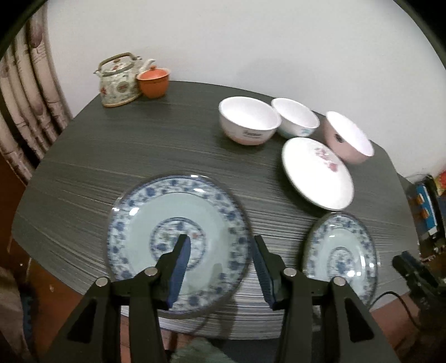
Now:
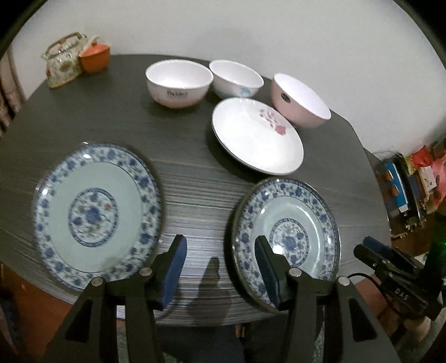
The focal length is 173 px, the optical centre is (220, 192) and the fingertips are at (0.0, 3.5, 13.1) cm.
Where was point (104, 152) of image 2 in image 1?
[188, 184]
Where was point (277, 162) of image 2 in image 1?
[333, 198]
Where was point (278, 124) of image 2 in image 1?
[332, 162]
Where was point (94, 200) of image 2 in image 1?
[180, 229]
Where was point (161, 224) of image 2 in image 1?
[250, 253]
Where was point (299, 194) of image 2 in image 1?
[350, 226]
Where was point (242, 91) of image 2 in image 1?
[303, 131]
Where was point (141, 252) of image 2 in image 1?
[231, 277]
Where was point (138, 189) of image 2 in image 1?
[225, 221]
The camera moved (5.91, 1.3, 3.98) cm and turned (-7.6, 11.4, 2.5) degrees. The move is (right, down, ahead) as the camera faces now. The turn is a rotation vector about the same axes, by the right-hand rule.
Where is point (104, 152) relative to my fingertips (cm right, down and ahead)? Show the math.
Match in image 1: (188, 184)
Lens distortion: too large to triangulate
Depth by eye ≈ 18.5 cm
Right of the camera ≈ -15.2 cm
Down from the camera ≈ -5.2 cm
Offset = (right, down, depth) - fingertips = (-15.2, -5.2, 18.5) - (0.0, 3.5, 13.1) = (-15.2, -8.7, 5.4) cm
Between the fingers? no
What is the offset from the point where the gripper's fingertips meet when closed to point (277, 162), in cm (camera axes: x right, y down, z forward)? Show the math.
Match in image 1: (333, 198)
Lens distortion: too large to triangulate
Depth by eye ≈ 27.4 cm
Right of the camera ≈ 9.5 cm
Down from the camera ≈ -5.0 cm
Offset = (right, down, depth) - fingertips = (9.5, -5.0, 27.4) - (0.0, 3.5, 13.1) = (9.5, -8.5, 14.3) cm
Between the fingers? no
